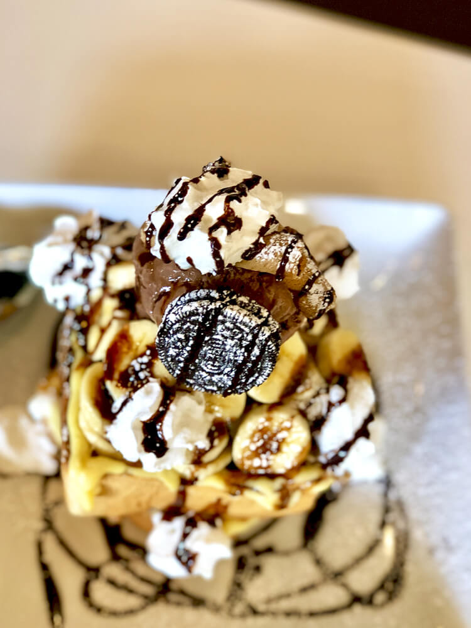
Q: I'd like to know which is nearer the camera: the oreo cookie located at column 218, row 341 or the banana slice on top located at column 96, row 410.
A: The oreo cookie.
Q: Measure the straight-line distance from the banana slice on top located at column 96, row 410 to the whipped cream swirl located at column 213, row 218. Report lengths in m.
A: 0.115 m.
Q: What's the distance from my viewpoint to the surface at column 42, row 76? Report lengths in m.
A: 0.478 m.
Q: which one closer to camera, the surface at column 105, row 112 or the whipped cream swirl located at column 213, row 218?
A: The whipped cream swirl located at column 213, row 218.
